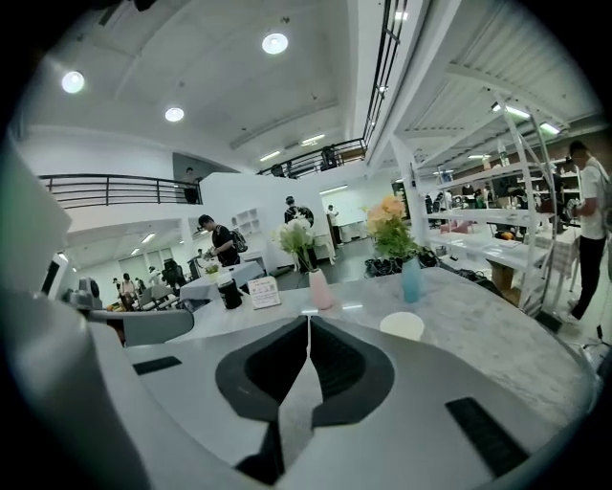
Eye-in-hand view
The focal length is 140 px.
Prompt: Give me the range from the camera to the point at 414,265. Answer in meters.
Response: 0.32

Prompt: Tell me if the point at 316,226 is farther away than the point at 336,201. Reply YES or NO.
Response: NO

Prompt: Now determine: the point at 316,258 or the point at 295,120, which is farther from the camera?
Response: point at 295,120

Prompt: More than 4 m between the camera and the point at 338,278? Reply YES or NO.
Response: NO

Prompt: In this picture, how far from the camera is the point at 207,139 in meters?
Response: 4.28

